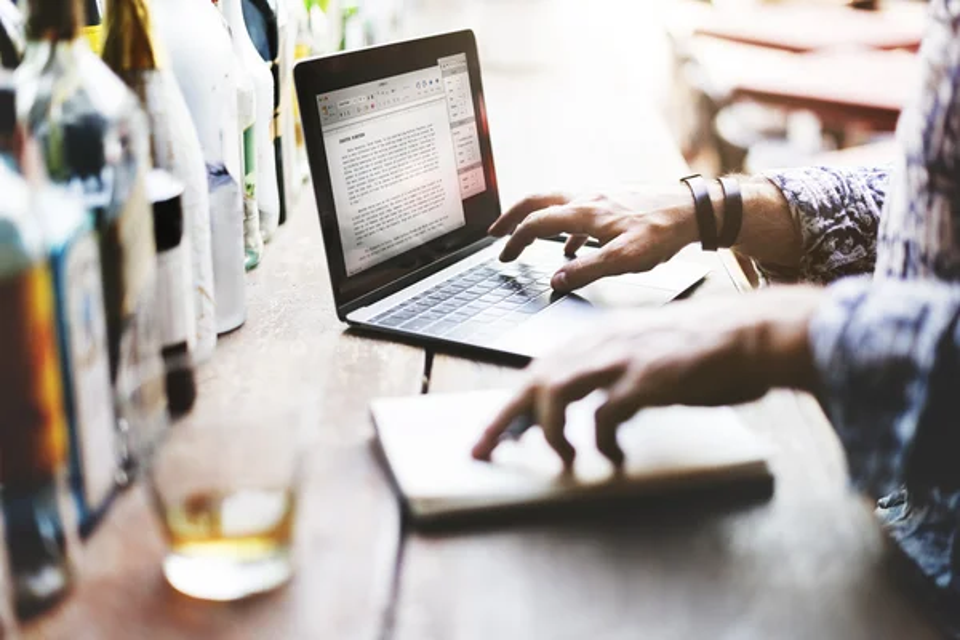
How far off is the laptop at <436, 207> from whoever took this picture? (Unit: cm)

I'd say 131.4 cm.

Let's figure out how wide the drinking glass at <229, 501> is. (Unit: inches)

About 3.1 in across.

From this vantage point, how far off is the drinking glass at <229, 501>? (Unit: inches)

Its depth is about 34.0 in.

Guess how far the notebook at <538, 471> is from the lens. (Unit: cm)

The notebook at <538, 471> sits about 94.5 cm away.

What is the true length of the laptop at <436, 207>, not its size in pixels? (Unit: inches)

It's 11.6 in long.

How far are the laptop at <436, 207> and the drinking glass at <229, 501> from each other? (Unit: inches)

Looks like 19.7 in.

